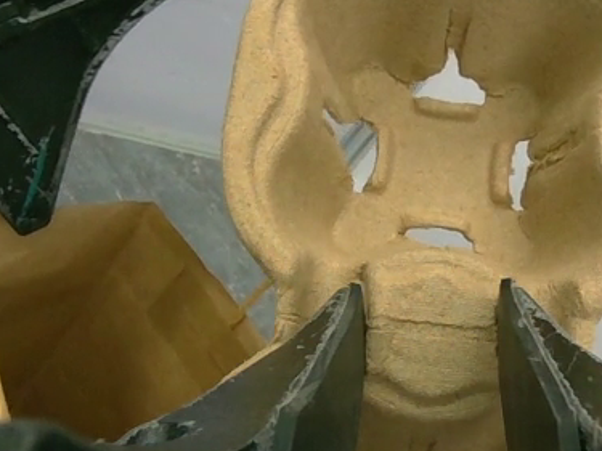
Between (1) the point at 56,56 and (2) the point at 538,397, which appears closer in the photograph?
(2) the point at 538,397

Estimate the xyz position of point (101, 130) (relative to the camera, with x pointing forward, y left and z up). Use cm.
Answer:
(79.8, 20.6, 10.2)

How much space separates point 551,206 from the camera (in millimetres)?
176

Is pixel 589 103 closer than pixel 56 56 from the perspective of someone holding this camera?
Yes

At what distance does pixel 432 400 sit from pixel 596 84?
0.086 m

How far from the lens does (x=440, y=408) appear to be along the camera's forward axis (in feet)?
0.493

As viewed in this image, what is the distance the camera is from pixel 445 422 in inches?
5.97

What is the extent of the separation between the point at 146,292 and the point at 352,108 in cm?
19.9

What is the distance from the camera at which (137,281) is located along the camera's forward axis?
363 millimetres

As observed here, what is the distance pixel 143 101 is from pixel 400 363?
765mm

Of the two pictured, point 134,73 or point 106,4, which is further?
point 134,73

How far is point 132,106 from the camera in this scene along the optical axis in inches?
33.56

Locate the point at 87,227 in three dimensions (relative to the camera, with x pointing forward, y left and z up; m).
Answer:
(0.341, 0.094, -0.001)

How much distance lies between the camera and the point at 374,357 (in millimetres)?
151

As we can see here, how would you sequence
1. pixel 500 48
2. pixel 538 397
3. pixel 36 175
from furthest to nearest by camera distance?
pixel 36 175, pixel 500 48, pixel 538 397

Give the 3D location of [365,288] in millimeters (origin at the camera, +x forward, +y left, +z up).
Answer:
(154, -15, -14)

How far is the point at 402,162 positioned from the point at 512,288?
0.237 feet

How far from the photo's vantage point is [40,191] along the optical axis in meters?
0.290

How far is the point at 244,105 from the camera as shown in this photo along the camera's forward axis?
16.0 centimetres

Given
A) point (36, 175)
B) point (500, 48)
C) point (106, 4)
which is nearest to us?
point (500, 48)

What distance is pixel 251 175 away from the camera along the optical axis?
0.157 m

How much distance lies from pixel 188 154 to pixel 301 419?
786 mm

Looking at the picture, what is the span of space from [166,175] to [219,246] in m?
0.103
